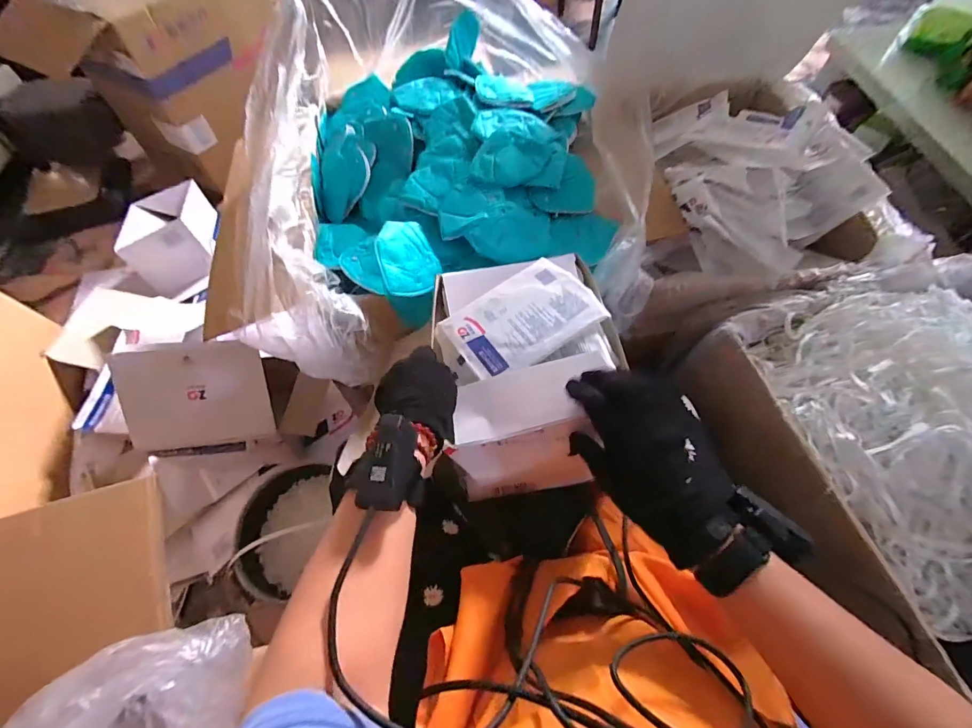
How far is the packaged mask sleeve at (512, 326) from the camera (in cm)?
51.4
